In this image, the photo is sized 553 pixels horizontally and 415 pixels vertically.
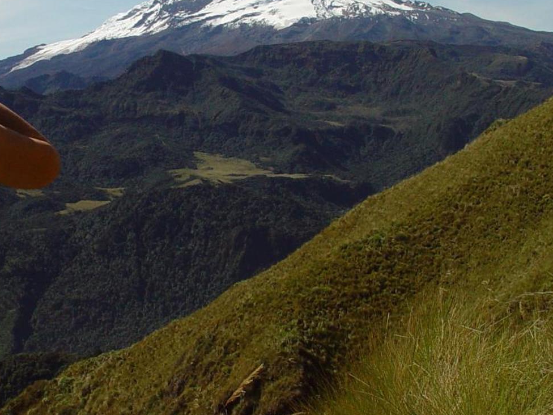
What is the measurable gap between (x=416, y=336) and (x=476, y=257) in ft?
40.3

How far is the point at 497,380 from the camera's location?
13.1 feet

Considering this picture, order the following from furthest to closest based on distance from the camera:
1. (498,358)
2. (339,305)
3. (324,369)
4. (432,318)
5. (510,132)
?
(510,132) > (339,305) > (324,369) > (432,318) > (498,358)

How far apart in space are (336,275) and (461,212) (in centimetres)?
434

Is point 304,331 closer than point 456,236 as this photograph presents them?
Yes

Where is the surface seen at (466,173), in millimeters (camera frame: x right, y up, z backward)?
(4890, 900, -20396)

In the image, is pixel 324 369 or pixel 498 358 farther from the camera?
pixel 324 369

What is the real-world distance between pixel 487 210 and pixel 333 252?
3.95m

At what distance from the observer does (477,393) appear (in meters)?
3.78

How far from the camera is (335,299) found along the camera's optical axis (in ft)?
47.9

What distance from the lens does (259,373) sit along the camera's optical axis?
12.2 m

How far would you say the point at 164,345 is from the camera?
18995mm

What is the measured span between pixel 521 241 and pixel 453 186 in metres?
3.56

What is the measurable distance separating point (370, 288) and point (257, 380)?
12.8 ft

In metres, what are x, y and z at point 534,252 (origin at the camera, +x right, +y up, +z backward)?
(5.01, -0.84, -15.65)

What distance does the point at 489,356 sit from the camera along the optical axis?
4218 mm

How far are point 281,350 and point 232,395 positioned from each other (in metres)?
1.12

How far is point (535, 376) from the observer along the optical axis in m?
4.18

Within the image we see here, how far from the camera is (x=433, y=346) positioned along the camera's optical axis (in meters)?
4.35

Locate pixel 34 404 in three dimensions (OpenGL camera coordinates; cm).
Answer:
(-616, -497, -1994)

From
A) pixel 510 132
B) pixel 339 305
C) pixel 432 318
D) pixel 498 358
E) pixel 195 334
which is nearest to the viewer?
pixel 498 358

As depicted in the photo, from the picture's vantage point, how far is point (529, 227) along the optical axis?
17006mm

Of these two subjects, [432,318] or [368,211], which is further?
[368,211]
